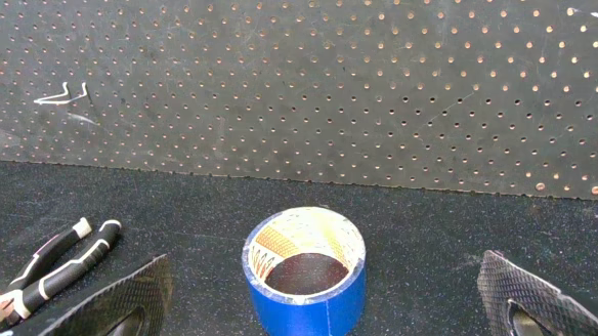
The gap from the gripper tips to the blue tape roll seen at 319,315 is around 14 cm.
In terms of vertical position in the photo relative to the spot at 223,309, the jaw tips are further up.
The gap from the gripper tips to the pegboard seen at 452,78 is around 26 cm.
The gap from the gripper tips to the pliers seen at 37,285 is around 30 cm.
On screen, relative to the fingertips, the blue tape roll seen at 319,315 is lower.
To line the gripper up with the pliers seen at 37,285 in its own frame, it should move 24 cm to the left and 15 cm down.
